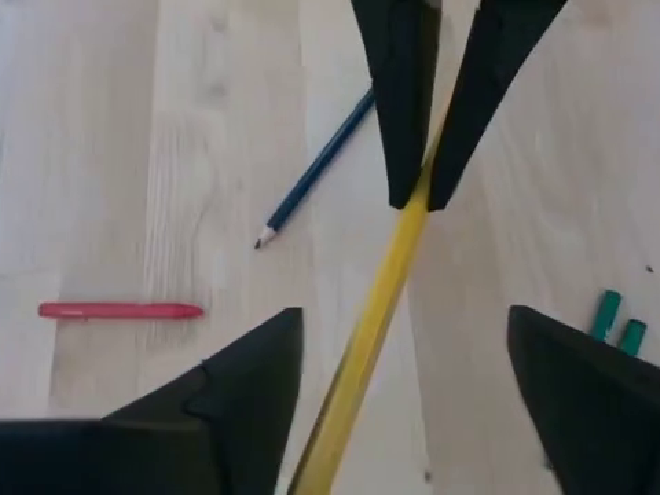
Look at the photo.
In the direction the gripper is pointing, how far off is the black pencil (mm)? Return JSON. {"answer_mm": 152}
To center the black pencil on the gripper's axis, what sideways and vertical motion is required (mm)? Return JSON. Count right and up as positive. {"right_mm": -39, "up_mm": 14}
